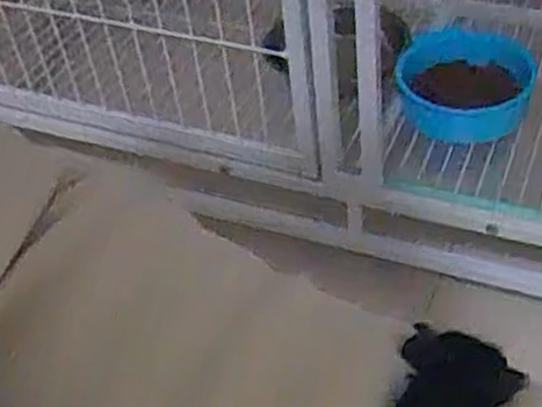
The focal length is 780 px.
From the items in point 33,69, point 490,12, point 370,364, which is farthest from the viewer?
point 490,12

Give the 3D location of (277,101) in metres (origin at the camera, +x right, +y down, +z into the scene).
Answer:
(0.007, -0.096, 0.737)

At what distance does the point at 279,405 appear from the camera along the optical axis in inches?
9.25

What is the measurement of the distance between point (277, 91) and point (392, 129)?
117 millimetres

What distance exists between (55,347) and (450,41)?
64.0cm

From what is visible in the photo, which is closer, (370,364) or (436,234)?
(370,364)

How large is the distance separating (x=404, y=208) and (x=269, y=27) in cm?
19.7

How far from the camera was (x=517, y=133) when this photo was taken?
28.04 inches

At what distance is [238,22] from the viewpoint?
27.19 inches

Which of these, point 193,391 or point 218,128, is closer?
point 193,391

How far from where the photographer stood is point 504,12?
921 mm

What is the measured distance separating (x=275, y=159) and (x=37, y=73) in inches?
11.85

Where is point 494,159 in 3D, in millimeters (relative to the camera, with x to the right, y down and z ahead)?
(210, -41, 722)

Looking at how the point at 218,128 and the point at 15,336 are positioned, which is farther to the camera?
the point at 218,128

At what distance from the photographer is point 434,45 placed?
805 mm

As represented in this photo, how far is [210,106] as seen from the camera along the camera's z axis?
0.737m

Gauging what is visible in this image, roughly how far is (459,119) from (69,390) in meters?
0.555

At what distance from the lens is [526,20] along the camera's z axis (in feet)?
2.958

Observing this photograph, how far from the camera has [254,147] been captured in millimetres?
722

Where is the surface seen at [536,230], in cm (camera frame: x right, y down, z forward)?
(22.5, 2.3, 65.0)

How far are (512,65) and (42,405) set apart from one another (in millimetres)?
643

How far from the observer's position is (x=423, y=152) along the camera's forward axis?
2.439ft

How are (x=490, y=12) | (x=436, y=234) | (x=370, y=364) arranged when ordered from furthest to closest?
(x=490, y=12), (x=436, y=234), (x=370, y=364)
